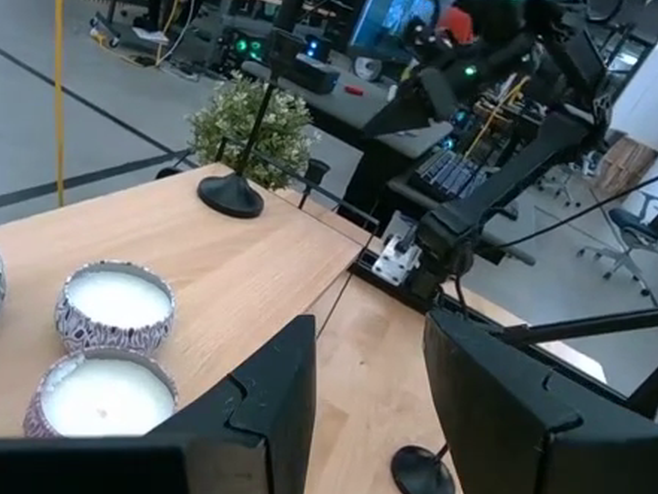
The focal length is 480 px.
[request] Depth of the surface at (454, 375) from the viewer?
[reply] 9 cm.
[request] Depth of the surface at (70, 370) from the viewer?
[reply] 22 cm.
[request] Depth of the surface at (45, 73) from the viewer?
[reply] 313 cm.
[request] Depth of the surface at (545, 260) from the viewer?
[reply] 385 cm.
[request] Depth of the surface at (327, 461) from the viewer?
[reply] 46 cm.
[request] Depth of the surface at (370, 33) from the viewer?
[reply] 103 cm.
